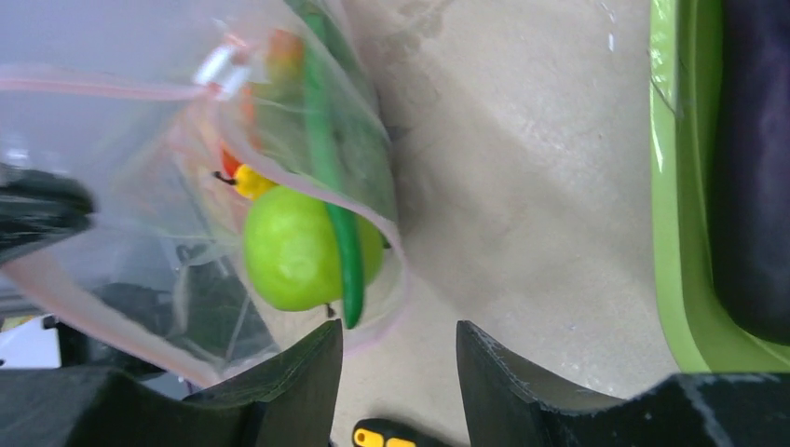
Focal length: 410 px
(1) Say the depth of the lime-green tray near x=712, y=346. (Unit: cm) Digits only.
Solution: 14.8
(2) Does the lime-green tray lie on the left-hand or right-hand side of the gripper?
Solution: right
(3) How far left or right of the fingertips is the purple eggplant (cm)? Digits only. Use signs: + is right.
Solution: +14.1
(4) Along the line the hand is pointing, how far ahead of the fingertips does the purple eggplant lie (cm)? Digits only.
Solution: 4.5
